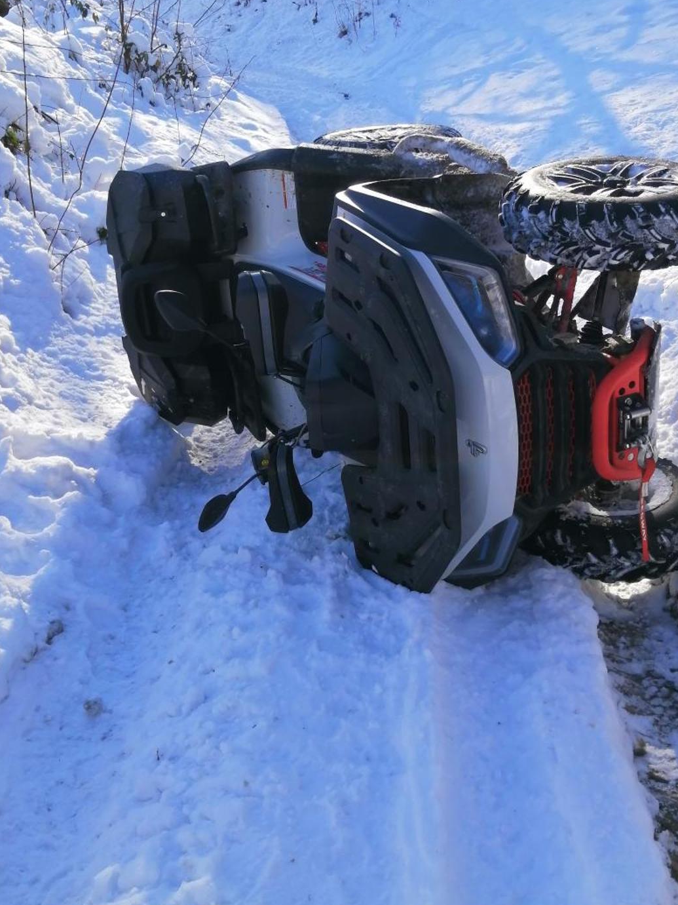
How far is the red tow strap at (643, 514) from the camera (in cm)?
285.0
